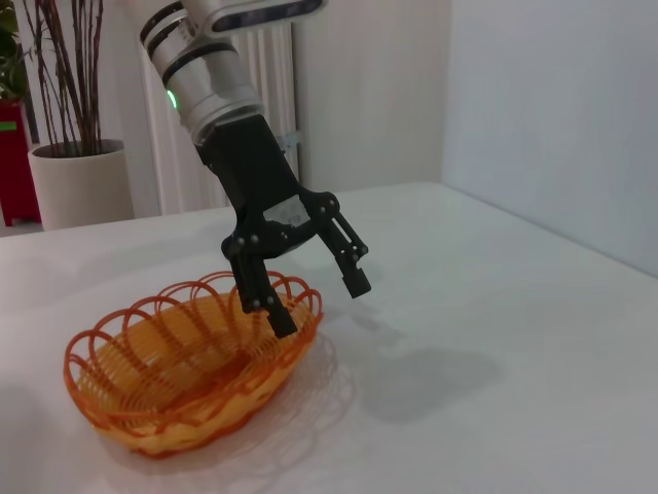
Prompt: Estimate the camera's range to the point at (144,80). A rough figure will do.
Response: The distance between the lens and the point at (144,80) is 173 centimeters.

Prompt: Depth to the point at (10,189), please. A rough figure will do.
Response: The depth at the point at (10,189) is 260 centimeters.

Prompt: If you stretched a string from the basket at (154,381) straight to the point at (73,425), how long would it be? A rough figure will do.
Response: In the real scene, the basket at (154,381) and the point at (73,425) are separated by 5 centimeters, point to point.

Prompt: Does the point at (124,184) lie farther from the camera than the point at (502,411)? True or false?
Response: True

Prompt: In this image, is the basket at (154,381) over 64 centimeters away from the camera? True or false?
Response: False

